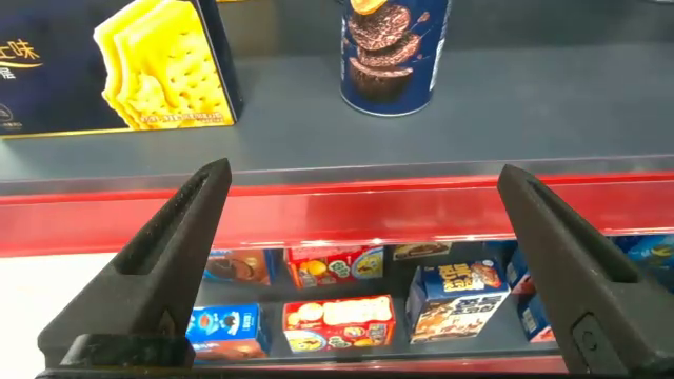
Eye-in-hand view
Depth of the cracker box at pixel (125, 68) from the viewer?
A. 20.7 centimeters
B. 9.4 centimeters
A

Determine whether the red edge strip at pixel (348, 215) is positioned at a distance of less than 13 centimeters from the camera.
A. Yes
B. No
B

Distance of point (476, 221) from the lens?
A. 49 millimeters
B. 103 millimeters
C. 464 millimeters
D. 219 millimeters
D

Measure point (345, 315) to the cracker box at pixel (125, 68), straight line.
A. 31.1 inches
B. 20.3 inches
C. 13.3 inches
C

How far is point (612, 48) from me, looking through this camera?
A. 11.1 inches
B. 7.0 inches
A

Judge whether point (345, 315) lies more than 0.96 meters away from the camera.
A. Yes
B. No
B

